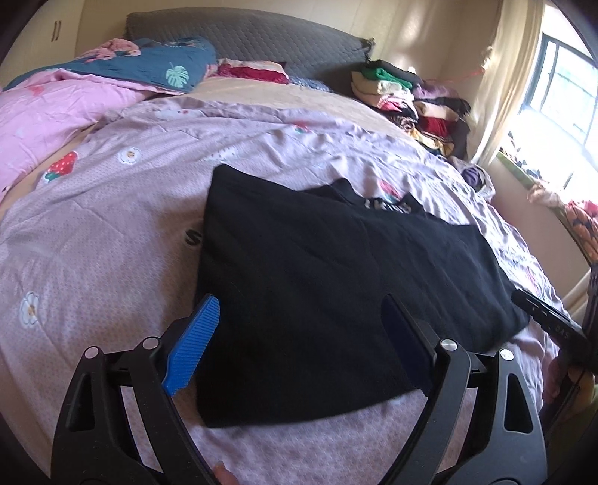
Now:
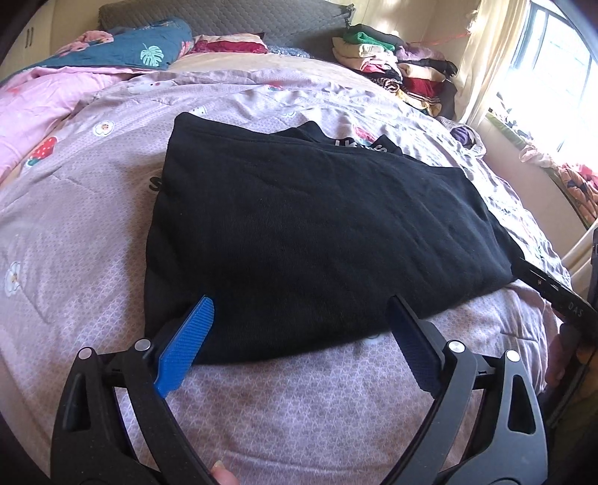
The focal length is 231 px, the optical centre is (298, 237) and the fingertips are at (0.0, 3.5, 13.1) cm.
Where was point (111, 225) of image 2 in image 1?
[146, 279]
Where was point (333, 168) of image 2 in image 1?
[367, 236]
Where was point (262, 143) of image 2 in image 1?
[303, 205]
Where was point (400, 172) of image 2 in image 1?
[425, 237]
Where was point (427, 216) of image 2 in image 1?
[448, 284]
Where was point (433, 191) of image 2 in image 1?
[453, 255]
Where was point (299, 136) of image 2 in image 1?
[334, 196]
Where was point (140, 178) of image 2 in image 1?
[174, 228]
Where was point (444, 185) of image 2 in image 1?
[462, 245]
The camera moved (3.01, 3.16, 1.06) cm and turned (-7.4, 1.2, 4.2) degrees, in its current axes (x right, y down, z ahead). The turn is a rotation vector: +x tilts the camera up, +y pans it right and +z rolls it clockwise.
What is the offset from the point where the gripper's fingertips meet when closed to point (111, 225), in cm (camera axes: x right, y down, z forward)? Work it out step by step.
In image 1: (146, 279)
Lens distortion: too large to triangulate
Estimated depth ≈ 13.9 cm
Right of the camera ≈ -14.9 cm
Down from the camera ≈ -1.0 cm
From the fingertips = (right, down, depth) − fingertips = (-14.9, -1.0, 13.9) − (0.0, 3.5, 13.1) = (-14.9, -4.5, 0.8) cm
Would the fingertips close on that exact spot? no
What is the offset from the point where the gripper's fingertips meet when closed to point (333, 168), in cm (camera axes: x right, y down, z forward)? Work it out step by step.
In image 1: (367, 236)
Lens distortion: too large to triangulate
Estimated depth ≈ 21.2 cm
Right of the camera ≈ 3.3 cm
Down from the camera ≈ -6.7 cm
From the fingertips = (right, down, depth) − fingertips = (3.3, -6.7, 21.2) − (0.0, 3.5, 13.1) = (3.3, -10.2, 8.1) cm
Would the fingertips close on that exact spot? no
